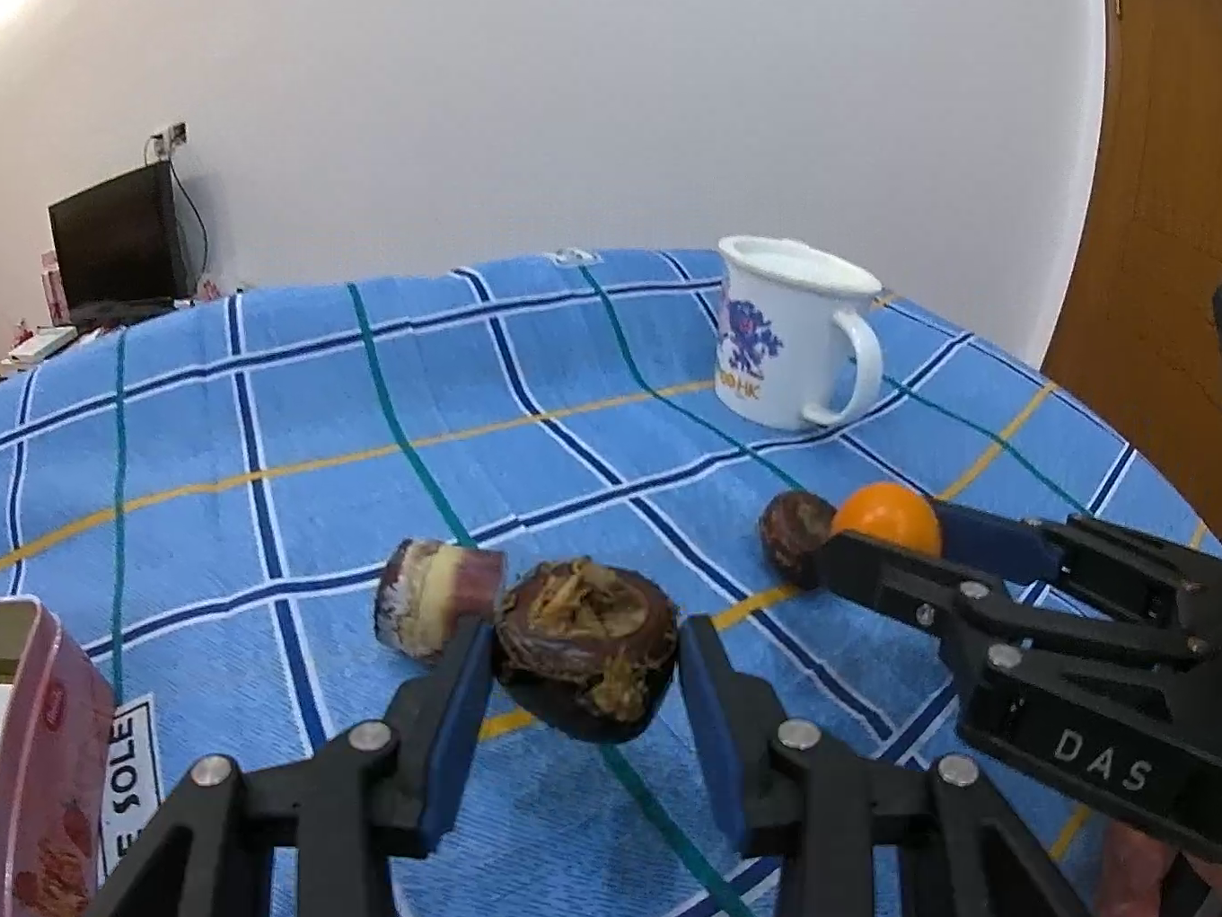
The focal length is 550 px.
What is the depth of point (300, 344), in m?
0.270
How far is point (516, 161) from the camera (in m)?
1.055
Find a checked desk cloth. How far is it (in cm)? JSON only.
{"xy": [204, 488], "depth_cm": 21.7}
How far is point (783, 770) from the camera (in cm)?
7.1
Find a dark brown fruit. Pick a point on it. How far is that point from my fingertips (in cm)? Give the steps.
Where the fingertips would meet: pixel (585, 635), depth ≈ 13.1 cm
Dark brown fruit: pixel (583, 633), depth ≈ 11.0 cm
Forward = object depth − fingertip depth = 11.0 − 13.1 = -2.1 cm
Right of the fingertips ≈ 0.0 cm
Down from the fingertips ≈ -0.6 cm
Total distance = √(forward² + right² + down²) = √((-2.1)² + 0.0² + (-0.6)²) = 2.2 cm
